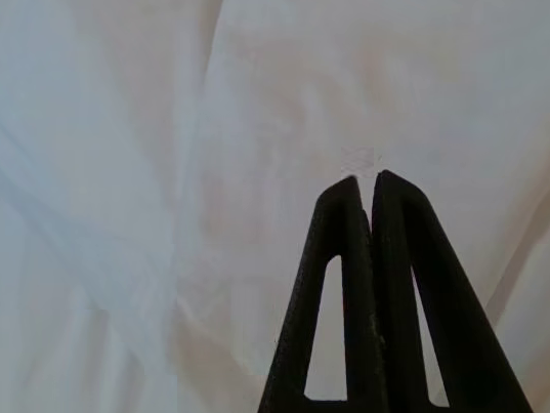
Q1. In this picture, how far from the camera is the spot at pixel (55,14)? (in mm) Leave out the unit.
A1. 267

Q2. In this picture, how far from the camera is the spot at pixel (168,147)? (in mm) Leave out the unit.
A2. 241

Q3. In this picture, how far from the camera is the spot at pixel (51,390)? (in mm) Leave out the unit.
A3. 340

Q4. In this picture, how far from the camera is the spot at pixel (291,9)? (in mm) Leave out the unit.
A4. 211

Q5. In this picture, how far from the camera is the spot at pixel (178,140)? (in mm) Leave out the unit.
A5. 239

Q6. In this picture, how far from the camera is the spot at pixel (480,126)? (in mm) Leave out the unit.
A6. 167

